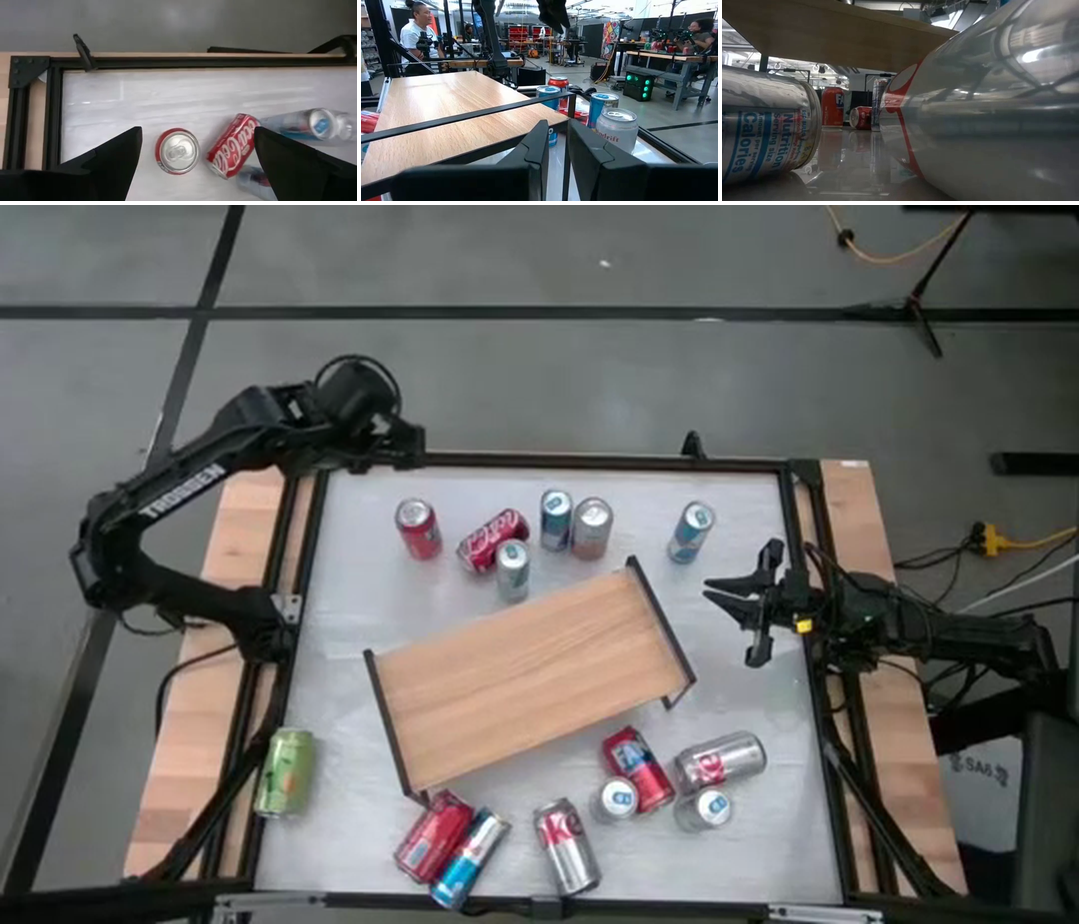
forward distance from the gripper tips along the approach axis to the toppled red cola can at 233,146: 178mm
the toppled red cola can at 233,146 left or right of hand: right
